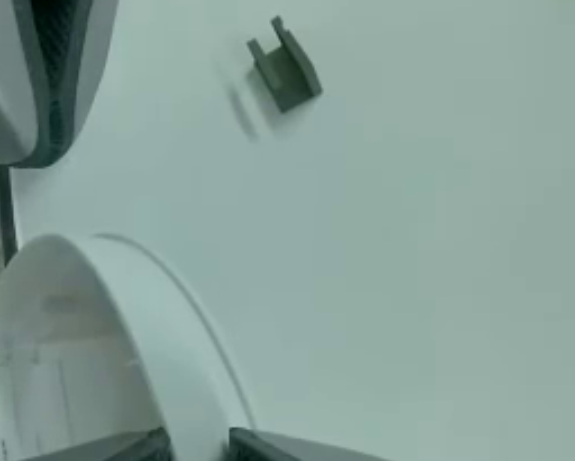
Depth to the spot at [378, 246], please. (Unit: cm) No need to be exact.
About 63 cm
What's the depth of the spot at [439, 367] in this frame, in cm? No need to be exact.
About 56 cm
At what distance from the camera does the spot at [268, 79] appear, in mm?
About 703 mm
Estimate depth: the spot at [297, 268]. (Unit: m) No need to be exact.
About 0.66 m
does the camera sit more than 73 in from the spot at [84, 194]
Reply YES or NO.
NO
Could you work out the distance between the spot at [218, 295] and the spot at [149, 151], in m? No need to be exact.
About 0.42 m
